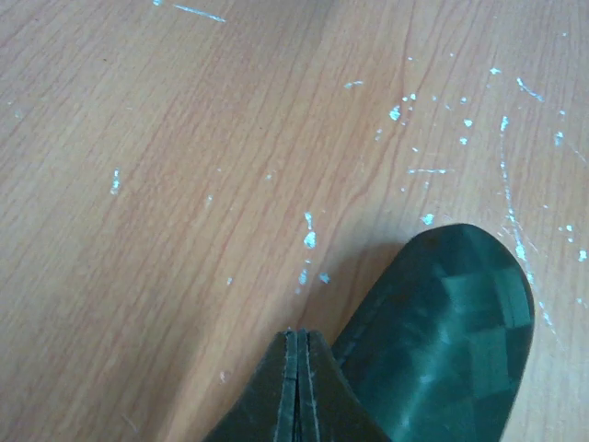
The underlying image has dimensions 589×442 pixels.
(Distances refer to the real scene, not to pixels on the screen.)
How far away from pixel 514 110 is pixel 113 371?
0.235 metres

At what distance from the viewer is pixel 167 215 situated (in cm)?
13.9

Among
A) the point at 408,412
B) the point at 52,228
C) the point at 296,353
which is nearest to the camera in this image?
the point at 296,353

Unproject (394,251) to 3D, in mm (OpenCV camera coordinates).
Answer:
(46, 13, 160)

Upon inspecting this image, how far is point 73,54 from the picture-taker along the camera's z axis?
147 millimetres

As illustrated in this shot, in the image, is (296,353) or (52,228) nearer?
(296,353)

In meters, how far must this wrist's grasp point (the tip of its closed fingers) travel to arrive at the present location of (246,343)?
0.044

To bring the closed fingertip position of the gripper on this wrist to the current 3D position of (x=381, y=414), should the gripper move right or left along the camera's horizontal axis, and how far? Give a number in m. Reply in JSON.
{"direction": "right", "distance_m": 0.025}

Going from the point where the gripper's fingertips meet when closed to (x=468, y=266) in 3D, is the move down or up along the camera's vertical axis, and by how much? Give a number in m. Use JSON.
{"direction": "up", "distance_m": 0.019}

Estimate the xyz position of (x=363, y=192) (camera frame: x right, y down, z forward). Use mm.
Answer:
(33, -13, 164)

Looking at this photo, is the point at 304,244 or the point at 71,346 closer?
the point at 71,346

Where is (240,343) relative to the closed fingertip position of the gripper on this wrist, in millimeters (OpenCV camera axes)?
(-20, 10, 38)

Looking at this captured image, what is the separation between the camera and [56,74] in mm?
143

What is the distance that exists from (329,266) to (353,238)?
1.8cm

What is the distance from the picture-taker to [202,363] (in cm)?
12.8

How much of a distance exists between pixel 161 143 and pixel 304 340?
4.05 inches

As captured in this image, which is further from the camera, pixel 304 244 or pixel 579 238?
pixel 579 238

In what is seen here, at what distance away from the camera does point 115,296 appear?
127 millimetres

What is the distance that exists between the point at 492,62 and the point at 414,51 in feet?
0.173

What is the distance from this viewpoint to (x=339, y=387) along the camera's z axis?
6.4cm

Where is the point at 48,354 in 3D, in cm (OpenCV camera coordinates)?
(-8.0, 4.4, 11.7)

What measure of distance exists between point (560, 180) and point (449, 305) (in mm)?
134

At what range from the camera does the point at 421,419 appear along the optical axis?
0.352 ft

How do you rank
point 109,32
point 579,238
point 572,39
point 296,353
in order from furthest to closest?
point 572,39 → point 579,238 → point 109,32 → point 296,353

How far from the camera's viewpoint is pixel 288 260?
147 millimetres

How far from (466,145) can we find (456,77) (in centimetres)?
4.2

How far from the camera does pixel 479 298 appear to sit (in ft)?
0.408
